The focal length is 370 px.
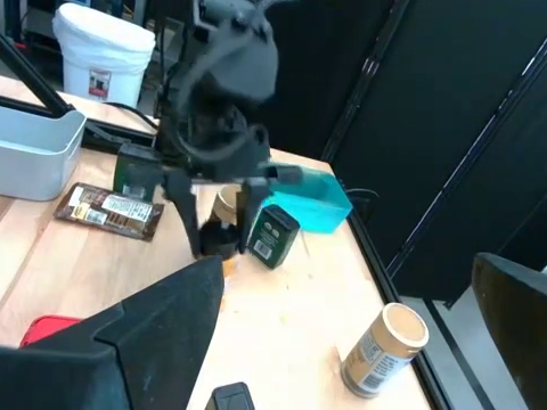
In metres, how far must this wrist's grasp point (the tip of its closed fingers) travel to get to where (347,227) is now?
0.641

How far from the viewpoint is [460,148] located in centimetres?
141.0

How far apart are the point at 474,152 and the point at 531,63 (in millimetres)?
368

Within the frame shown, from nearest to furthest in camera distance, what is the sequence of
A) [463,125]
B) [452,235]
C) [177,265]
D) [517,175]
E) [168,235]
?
[177,265], [168,235], [463,125], [517,175], [452,235]

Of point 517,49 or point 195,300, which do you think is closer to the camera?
point 195,300

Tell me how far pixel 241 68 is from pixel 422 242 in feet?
5.222

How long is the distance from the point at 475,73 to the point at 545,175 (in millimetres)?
631

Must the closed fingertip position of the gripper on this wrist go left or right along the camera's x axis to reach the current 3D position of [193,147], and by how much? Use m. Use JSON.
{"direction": "left", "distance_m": 0.092}

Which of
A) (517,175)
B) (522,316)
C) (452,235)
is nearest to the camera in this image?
(522,316)

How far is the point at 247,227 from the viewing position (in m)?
0.410

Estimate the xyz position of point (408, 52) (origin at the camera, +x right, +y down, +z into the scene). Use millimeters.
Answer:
(461, -519, 1216)

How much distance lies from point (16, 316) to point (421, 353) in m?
0.488

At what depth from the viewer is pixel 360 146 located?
140.3 centimetres

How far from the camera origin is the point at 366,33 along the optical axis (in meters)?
1.211

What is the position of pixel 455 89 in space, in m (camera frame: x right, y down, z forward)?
(0.661, -0.421, 1.279)

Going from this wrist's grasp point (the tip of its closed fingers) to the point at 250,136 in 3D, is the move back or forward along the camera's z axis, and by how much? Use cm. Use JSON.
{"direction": "forward", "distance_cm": 22.9}

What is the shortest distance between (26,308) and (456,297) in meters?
2.045

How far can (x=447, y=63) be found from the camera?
4.038ft

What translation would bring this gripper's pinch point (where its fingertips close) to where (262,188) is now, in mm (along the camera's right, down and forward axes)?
(-32, -37, 291)

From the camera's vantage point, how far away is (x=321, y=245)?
0.656 m

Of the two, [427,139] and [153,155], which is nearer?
[153,155]

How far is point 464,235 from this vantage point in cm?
167.5

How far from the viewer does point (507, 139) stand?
4.555 feet

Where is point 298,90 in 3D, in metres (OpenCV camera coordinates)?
(0.092, -0.420, 1.350)

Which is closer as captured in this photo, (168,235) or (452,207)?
(168,235)

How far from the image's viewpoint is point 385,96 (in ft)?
4.253

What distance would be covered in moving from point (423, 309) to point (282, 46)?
1488mm
